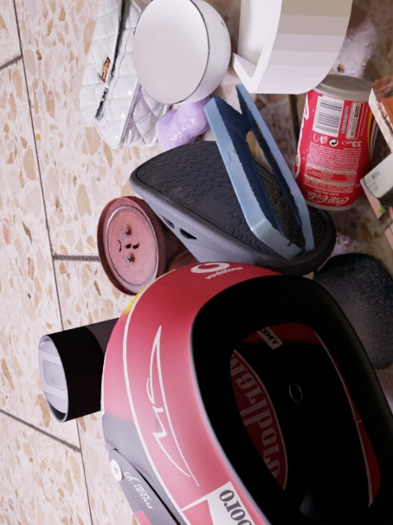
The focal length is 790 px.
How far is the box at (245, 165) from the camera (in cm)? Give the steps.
Edge pixels: (216, 97), (296, 256)
Actual size across the view ≈ 16.4 cm
Apparent size = √((296 − 216)² + (256 − 97)²) = 178 px
Depth = focal length × actual size / apparent size = 790 × 16.4 / 178 = 72.8 cm
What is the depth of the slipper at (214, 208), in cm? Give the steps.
Edge pixels: (144, 162), (316, 271)
Actual size across the view ≈ 20.5 cm
Apparent size = √((316 − 144)² + (271 − 162)²) = 204 px
Depth = focal length × actual size / apparent size = 790 × 20.5 / 204 = 79.4 cm
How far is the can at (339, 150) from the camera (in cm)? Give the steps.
Edge pixels: (345, 75), (326, 210)
Actual size across the view ≈ 11.6 cm
Apparent size = √((345 − 326)² + (210 − 75)²) = 136 px
Depth = focal length × actual size / apparent size = 790 × 11.6 / 136 = 67.4 cm
